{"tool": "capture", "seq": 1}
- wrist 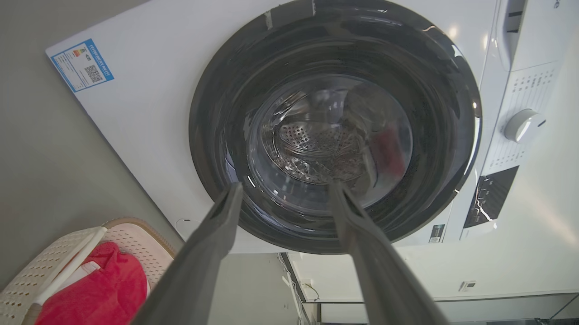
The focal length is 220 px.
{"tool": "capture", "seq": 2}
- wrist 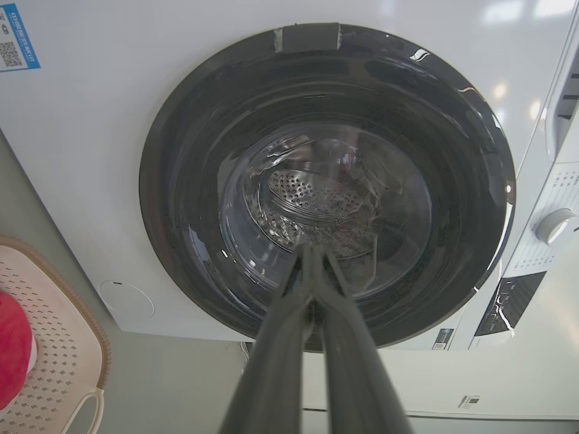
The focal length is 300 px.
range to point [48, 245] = 19.3 in
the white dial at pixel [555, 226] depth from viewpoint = 12.9 in
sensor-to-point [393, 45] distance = 9.7 in
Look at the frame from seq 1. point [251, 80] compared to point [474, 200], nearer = Point [251, 80]
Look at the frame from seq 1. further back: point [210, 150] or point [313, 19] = Point [210, 150]
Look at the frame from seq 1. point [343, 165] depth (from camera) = 17.1 in
